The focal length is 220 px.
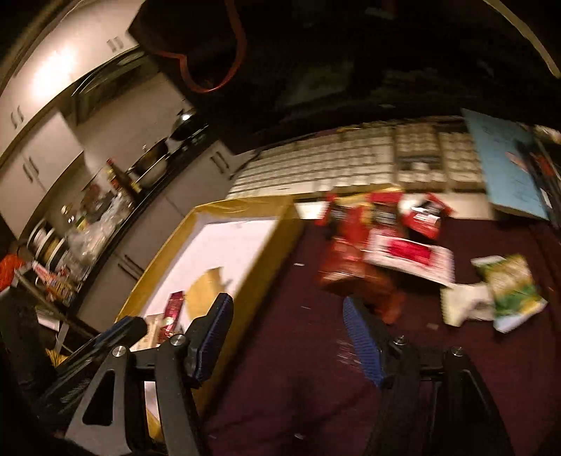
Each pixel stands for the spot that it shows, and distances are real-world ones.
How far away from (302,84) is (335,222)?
23.8 centimetres

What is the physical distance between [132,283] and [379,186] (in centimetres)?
107.1

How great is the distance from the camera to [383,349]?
2.71 inches

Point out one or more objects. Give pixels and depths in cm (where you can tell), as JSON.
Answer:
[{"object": "dark red cloth", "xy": [316, 386], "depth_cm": 13.9}, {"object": "white keyboard-like grid", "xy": [351, 161], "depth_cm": 26.7}, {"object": "blue book", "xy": [508, 165]}, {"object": "box", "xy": [245, 207], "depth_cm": 32.0}]

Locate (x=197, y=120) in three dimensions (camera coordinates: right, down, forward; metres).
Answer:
(-0.597, -0.819, 1.215)

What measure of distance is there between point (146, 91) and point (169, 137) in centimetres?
52.1

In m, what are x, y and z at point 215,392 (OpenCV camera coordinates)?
(-0.068, 0.148, 0.165)

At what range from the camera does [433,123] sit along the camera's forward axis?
8.65 inches

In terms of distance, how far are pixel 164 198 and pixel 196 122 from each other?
649 millimetres

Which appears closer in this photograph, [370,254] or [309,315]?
[370,254]

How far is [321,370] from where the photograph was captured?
0.15m

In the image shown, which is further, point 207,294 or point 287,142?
point 287,142

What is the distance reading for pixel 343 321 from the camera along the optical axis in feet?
0.55

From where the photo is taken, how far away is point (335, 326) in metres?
0.17

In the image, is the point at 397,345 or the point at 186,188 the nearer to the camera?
the point at 397,345

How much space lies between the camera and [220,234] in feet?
1.16

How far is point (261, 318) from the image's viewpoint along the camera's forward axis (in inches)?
8.19

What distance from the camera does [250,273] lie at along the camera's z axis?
20.1 centimetres
